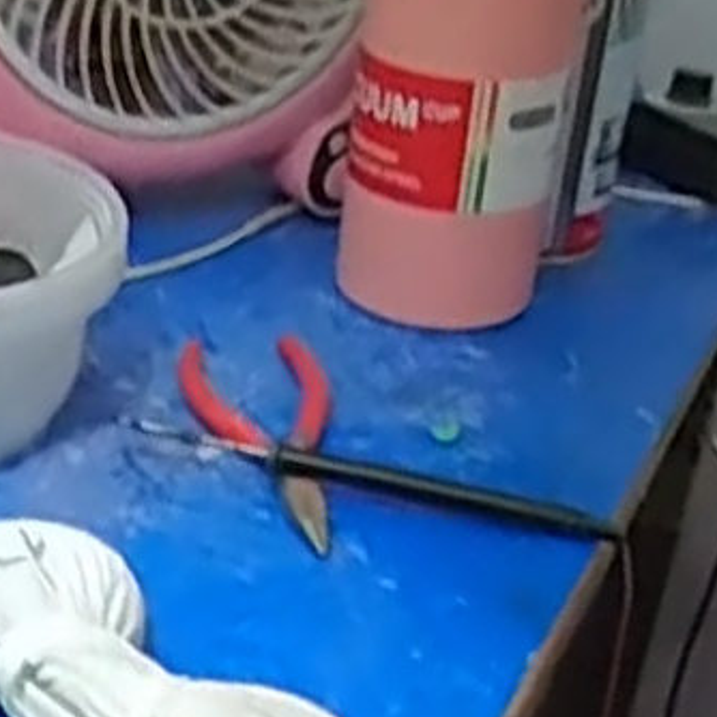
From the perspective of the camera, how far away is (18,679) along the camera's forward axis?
14.75 inches

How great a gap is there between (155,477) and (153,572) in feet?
0.158

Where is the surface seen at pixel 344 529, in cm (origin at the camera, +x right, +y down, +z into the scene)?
(-0.4, 5.3, 49.3)

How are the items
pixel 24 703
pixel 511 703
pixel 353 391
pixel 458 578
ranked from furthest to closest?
pixel 353 391
pixel 458 578
pixel 511 703
pixel 24 703

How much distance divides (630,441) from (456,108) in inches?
5.21

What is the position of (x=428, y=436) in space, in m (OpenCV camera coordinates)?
(0.024, 0.027, 0.551)

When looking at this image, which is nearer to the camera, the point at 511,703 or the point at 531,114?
the point at 511,703

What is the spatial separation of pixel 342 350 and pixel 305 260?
0.263 feet

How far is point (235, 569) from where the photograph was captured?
473 millimetres

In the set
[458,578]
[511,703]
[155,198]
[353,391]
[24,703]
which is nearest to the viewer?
[24,703]

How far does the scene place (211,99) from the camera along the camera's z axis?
661 millimetres

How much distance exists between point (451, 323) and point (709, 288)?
13.4 cm

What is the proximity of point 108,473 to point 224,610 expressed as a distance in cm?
7.7

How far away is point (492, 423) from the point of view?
1.832ft

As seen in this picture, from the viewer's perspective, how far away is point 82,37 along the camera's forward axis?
0.621 m

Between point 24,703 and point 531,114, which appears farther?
point 531,114

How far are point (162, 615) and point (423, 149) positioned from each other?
0.723 ft

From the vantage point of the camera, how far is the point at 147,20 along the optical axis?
0.626 meters

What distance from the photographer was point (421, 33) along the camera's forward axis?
580mm

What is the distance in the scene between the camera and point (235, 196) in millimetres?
732

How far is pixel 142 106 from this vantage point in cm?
64.4

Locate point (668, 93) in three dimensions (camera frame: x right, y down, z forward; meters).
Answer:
(0.150, -0.128, 0.804)

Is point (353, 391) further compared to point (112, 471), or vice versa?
point (353, 391)
